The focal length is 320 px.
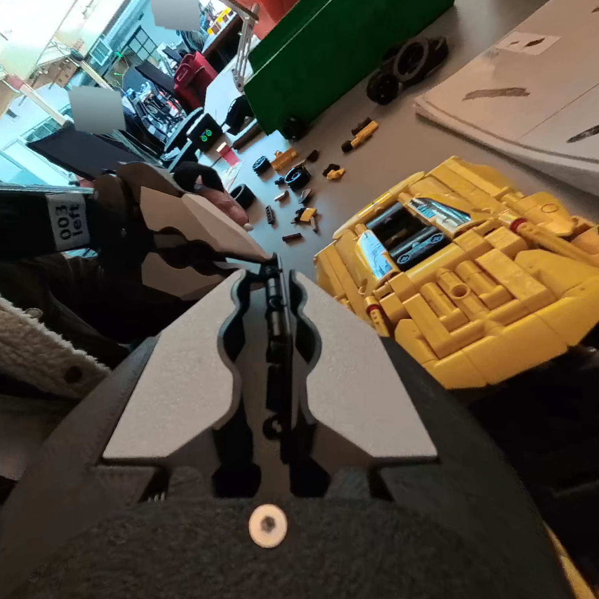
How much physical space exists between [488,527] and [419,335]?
3.13 inches

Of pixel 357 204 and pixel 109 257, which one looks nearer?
pixel 109 257

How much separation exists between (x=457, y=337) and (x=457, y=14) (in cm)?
47.4

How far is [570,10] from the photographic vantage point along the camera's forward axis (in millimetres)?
283

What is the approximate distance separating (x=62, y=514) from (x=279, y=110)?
0.536 m

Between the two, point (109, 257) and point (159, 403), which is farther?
point (109, 257)

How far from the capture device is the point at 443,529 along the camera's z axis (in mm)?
50

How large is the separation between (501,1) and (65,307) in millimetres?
575

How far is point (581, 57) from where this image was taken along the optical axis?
24.9 cm

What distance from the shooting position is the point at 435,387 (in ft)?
0.265

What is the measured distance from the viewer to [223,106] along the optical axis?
3.361ft

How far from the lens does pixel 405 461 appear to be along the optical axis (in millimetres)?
64

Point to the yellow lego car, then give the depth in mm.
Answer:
(468, 297), 126 mm

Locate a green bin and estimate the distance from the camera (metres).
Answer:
[346,23], 0.417 metres

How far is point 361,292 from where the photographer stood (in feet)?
0.574

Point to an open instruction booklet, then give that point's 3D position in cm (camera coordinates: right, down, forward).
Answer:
[550, 73], at (18.5, -16.8, 25.9)

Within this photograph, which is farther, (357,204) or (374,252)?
(357,204)

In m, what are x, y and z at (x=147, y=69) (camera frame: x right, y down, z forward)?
(-1.311, -1.963, 2.669)

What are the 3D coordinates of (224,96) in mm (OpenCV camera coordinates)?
(-270, -710, 1114)

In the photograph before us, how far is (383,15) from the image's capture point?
421 mm
